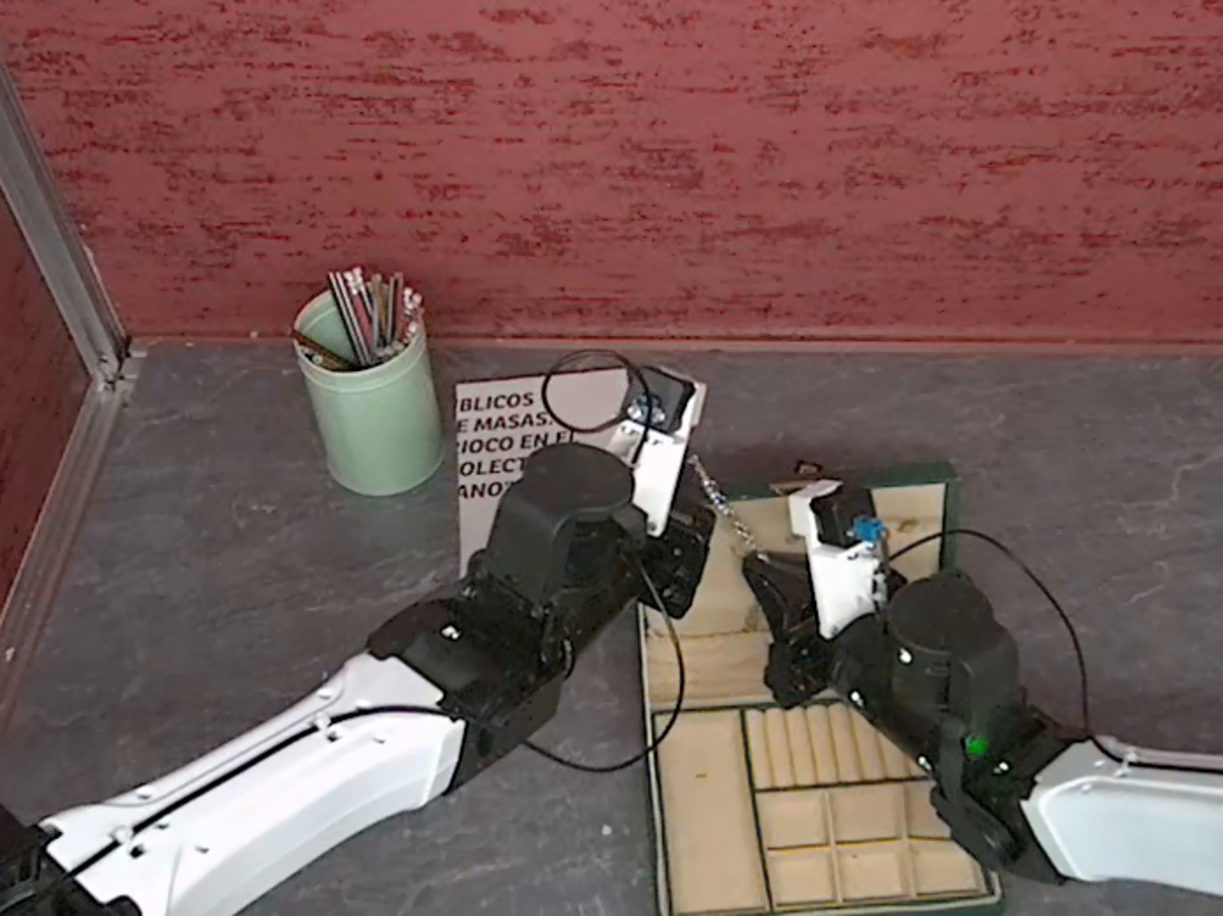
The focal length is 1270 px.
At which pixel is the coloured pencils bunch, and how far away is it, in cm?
(374, 316), 106.3 cm
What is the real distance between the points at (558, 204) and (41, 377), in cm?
50.7
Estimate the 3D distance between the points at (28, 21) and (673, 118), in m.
0.519
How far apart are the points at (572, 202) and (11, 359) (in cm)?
50.9
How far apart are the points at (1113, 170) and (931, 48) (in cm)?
21.8
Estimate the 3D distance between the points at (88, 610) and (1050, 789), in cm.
77.8
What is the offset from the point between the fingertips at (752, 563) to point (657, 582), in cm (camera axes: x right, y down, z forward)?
-6.6, 0.1, -13.5
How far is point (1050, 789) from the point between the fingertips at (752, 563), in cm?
28.4
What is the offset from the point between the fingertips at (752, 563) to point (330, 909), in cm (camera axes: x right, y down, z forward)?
-29.6, 24.3, 0.4
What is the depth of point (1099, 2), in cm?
98.4
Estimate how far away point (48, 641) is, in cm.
102.8
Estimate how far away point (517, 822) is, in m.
0.929
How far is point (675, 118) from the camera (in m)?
1.068
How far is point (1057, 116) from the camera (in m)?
1.063
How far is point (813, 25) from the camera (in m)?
1.001
